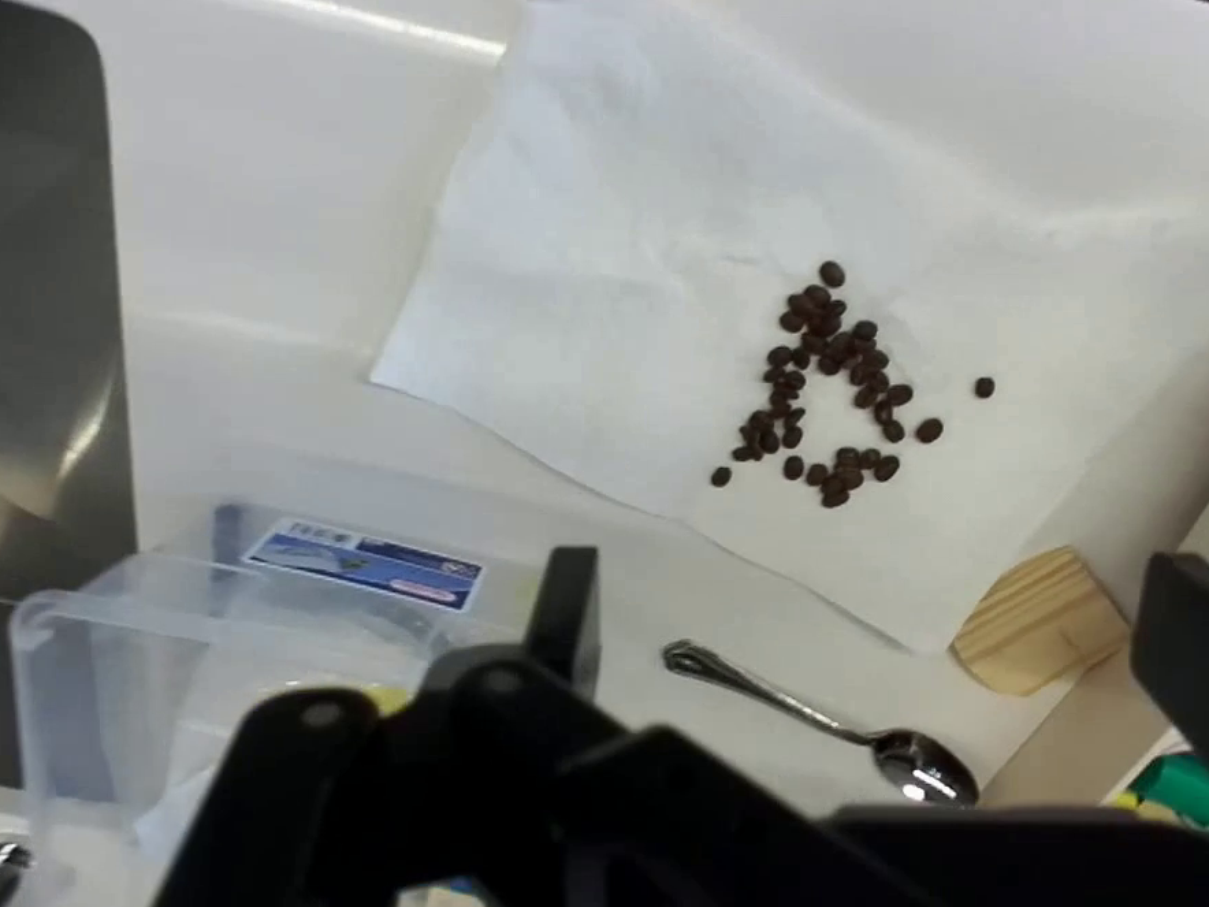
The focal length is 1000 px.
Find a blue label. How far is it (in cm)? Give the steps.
Location: (365, 560)
Opposite edges: (258, 538), (474, 588)
Apparent size = sqrt((474 - 258)^2 + (588 - 538)^2) = 222 px
True size: about 9.1 cm
Distance from the camera = focal length * true size / apparent size = 1000 * 9.1 / 222 = 41.0 cm
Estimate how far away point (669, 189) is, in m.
0.363
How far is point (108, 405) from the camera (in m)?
0.419
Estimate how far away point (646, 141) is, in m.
0.355
